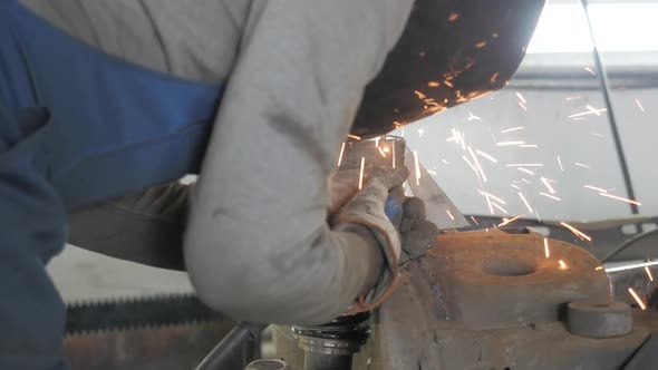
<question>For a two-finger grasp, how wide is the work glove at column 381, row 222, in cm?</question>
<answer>roughly 13cm</answer>
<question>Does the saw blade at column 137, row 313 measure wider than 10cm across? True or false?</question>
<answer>false</answer>
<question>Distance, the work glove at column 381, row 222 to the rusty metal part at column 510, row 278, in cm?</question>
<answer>roughly 23cm</answer>
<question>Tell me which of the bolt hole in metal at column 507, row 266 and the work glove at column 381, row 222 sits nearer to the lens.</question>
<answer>the work glove</answer>
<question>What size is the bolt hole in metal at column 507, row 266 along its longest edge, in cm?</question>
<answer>roughly 7cm</answer>
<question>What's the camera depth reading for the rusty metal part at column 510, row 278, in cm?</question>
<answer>roughly 138cm</answer>
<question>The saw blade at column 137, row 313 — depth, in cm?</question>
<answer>roughly 215cm</answer>
